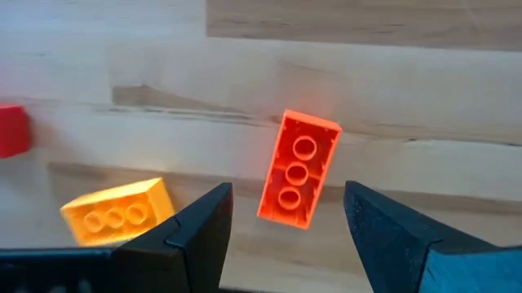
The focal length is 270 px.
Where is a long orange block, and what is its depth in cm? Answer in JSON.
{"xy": [308, 133], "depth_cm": 14.5}
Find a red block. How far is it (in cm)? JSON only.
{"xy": [15, 131], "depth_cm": 17.4}
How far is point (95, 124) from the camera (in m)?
0.182
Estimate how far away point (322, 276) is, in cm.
19.7
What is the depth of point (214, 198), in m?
0.088
